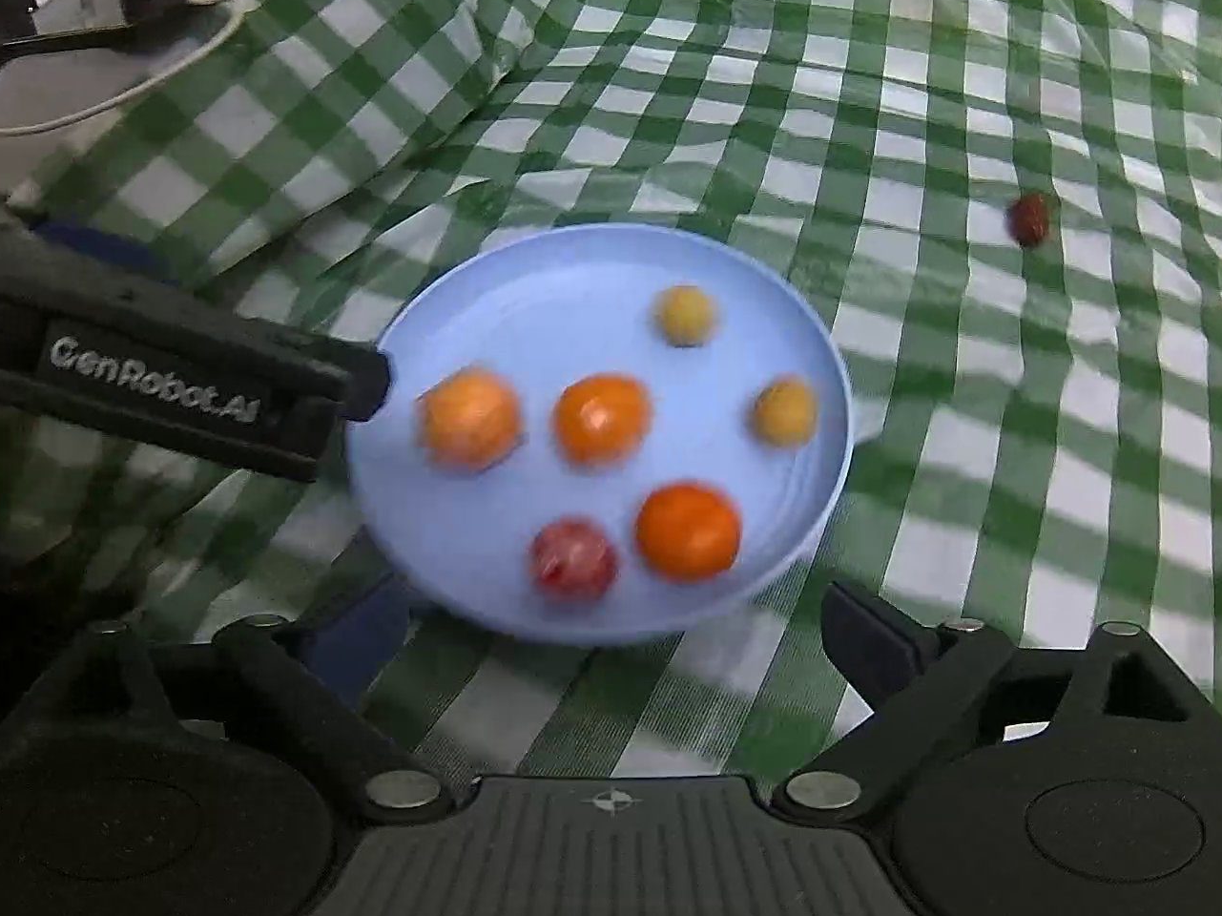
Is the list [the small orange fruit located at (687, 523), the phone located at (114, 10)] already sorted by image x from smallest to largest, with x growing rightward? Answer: no
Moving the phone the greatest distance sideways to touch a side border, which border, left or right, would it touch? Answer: right
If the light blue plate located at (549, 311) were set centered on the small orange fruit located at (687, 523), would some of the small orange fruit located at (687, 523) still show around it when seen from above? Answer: no
